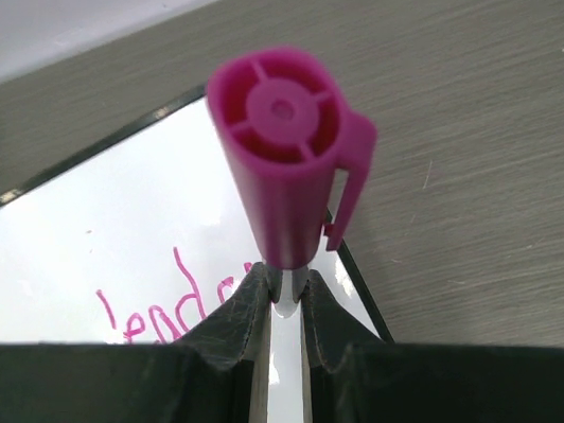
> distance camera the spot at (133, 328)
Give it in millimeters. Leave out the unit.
214
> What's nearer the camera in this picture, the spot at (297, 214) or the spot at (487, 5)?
spot at (297, 214)
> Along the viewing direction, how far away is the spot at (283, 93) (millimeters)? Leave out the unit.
61
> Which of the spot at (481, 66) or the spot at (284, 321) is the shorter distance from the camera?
spot at (284, 321)
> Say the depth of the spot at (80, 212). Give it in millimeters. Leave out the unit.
209
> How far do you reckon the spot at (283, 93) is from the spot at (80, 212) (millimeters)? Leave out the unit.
180
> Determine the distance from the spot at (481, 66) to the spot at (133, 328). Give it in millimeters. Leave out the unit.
360
